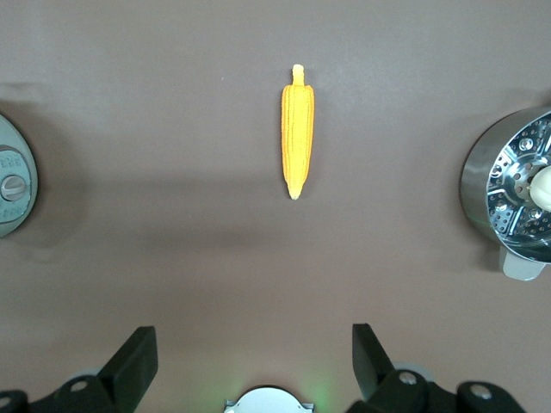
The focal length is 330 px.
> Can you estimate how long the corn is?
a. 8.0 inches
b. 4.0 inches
a. 8.0 inches
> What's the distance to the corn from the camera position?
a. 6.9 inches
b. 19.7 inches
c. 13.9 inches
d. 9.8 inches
b. 19.7 inches
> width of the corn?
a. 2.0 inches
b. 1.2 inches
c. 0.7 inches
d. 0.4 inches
a. 2.0 inches
